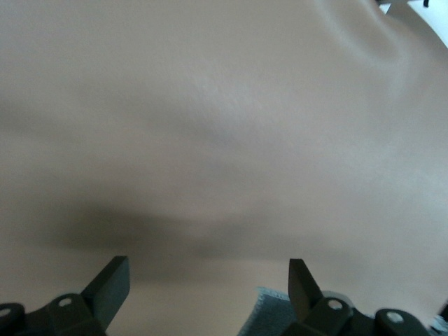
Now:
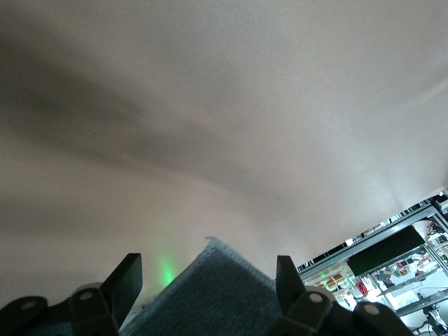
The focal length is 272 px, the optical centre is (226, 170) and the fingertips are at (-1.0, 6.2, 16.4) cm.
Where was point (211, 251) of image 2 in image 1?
[262, 299]
